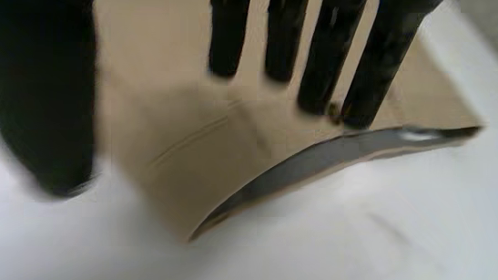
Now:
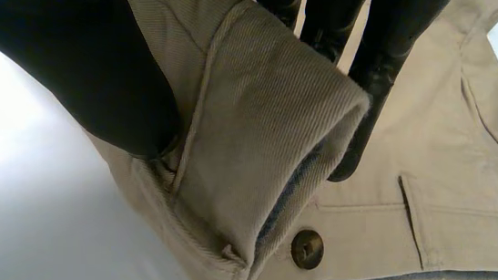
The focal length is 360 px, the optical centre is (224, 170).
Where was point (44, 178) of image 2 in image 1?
out of view
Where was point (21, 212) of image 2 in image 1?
out of view
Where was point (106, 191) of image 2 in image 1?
out of view
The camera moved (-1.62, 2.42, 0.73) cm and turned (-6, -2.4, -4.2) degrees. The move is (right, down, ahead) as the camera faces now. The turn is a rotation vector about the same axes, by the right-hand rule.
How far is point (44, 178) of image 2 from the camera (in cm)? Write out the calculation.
Match in image 1: out of view, so can't triangulate
Depth ≈ 15.6 cm
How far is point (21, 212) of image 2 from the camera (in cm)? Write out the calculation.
Match in image 1: out of view, so can't triangulate
Depth ≈ 15.0 cm
